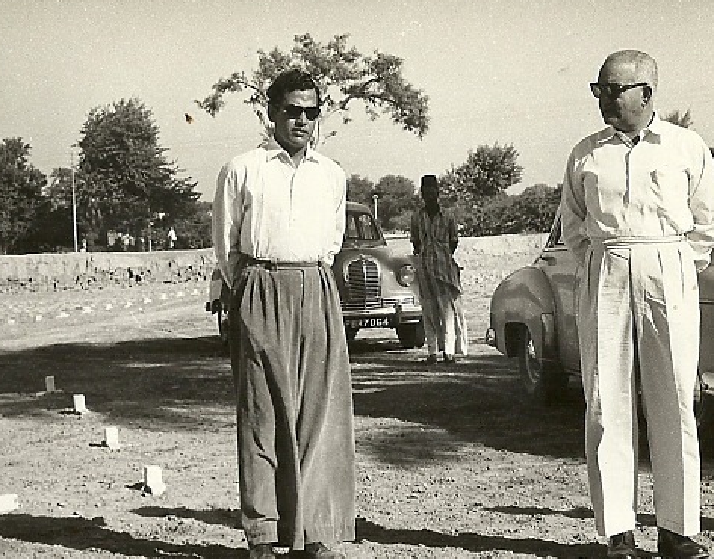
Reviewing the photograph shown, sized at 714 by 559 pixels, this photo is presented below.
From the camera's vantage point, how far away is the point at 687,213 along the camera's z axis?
4867 millimetres

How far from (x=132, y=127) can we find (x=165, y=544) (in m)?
21.4

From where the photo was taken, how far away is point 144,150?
25.8 meters

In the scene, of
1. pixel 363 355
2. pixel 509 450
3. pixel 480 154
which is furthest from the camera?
pixel 480 154

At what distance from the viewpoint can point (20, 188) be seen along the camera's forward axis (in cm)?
2359

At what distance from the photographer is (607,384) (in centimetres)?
490

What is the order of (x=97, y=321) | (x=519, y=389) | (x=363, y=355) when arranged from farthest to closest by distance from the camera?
(x=97, y=321)
(x=363, y=355)
(x=519, y=389)

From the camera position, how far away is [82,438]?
8.28m

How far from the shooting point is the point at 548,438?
25.6ft

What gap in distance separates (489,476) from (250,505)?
2261 mm

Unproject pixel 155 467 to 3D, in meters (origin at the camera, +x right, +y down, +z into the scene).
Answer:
(-1.11, 1.04, 6.59)

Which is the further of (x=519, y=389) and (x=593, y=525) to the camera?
(x=519, y=389)

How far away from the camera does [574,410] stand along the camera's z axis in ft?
29.1

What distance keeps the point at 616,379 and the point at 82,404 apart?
5.63 metres

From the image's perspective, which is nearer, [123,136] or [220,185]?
[220,185]

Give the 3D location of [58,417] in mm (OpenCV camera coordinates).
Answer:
(-2337, 1080, 9324)

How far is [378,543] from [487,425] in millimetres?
3224

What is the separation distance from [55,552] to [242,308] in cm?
142

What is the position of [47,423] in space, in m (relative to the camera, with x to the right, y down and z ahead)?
(-2.34, 1.09, 9.01)

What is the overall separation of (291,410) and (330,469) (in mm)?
306

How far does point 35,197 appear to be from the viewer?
979 inches

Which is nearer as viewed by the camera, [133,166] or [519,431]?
[519,431]

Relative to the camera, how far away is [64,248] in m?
29.7
